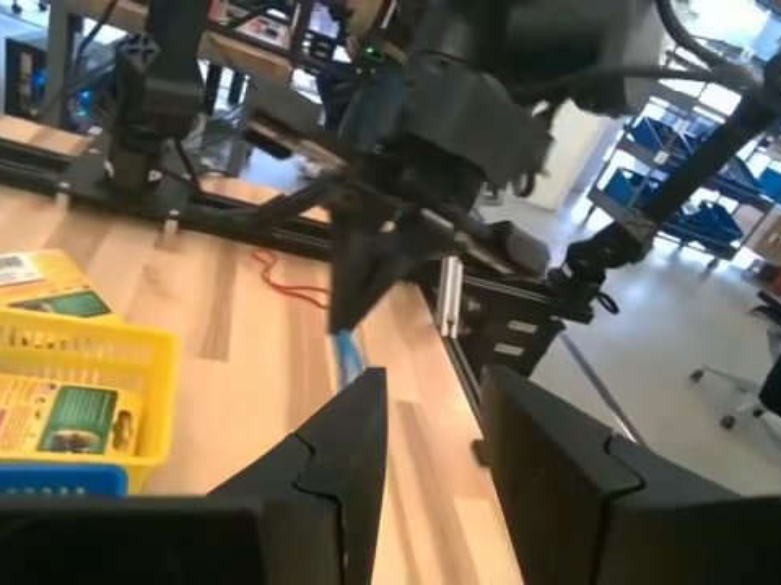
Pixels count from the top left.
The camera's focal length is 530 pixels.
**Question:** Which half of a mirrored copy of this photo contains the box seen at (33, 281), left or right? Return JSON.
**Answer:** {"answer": "right"}

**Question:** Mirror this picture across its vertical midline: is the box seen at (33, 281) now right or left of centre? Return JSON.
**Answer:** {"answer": "right"}

